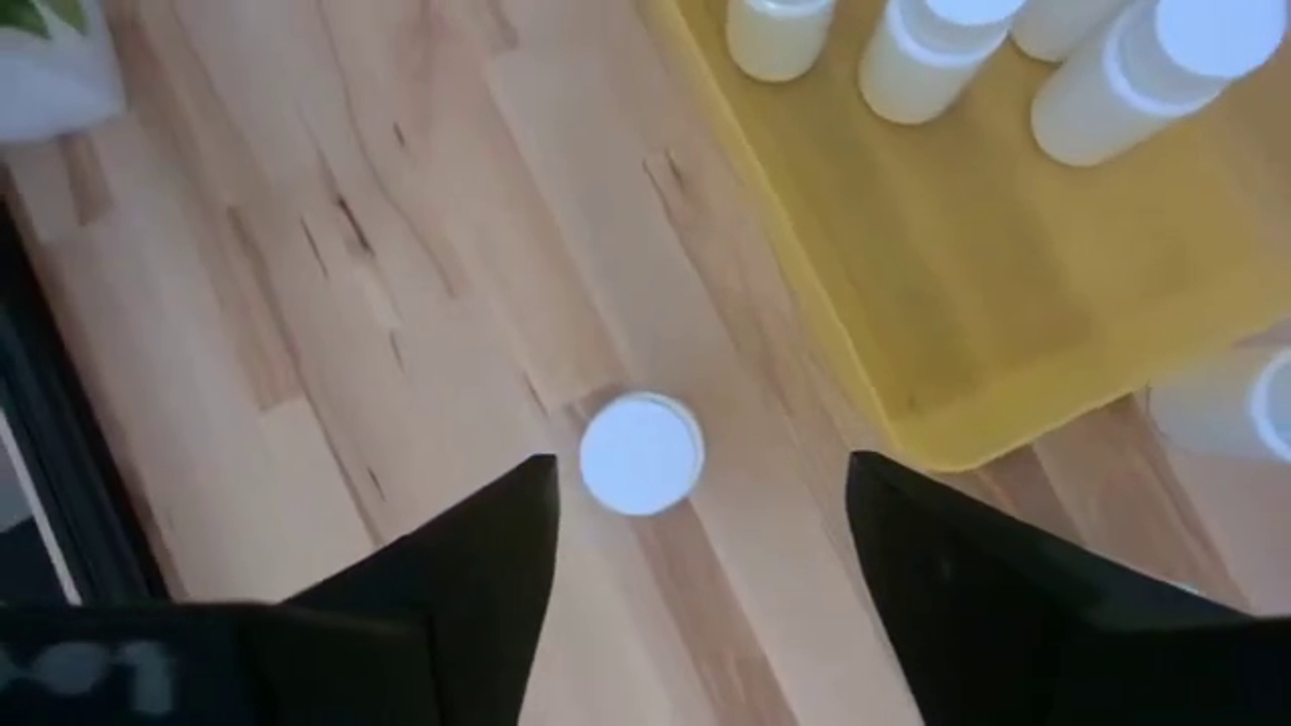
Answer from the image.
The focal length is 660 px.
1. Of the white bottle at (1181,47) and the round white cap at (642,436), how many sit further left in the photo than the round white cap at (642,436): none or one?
None.
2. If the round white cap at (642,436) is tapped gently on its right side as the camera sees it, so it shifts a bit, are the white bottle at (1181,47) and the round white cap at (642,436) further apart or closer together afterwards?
Further apart.
